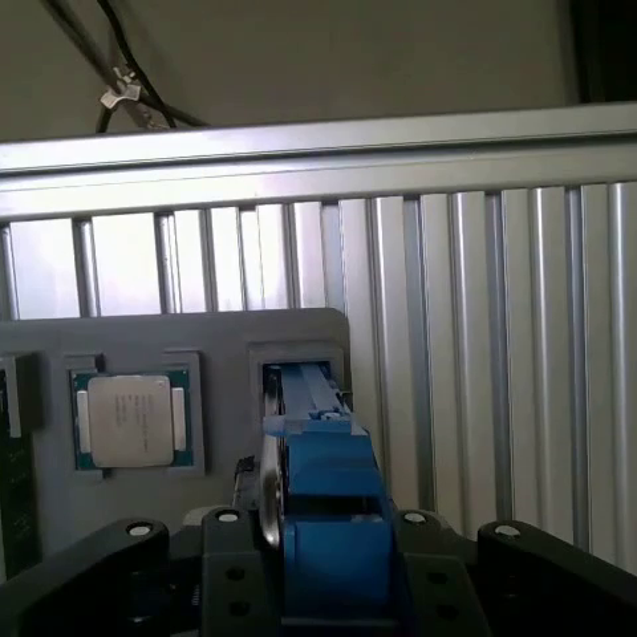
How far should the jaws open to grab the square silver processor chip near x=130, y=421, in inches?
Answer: approximately 1.5 in
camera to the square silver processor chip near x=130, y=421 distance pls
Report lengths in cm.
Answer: approximately 24.1 cm
